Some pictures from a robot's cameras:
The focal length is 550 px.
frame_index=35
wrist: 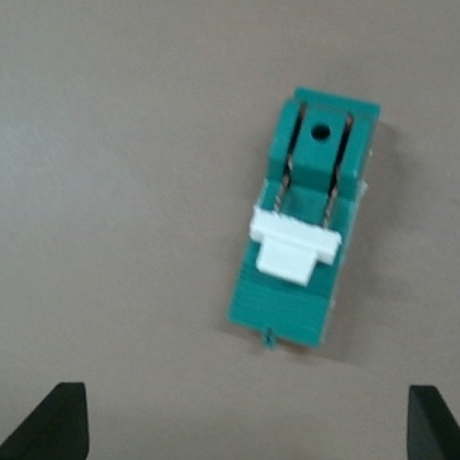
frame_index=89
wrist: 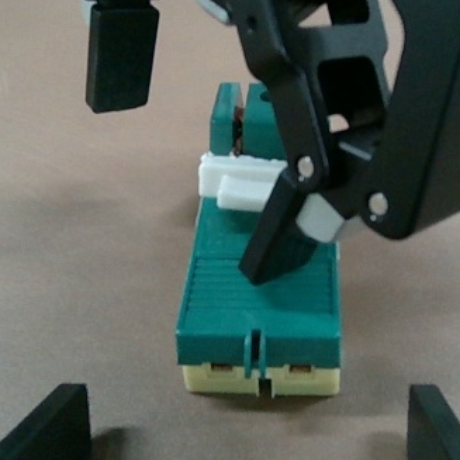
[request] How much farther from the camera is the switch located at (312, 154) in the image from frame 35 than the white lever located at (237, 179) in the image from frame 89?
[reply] 83 millimetres
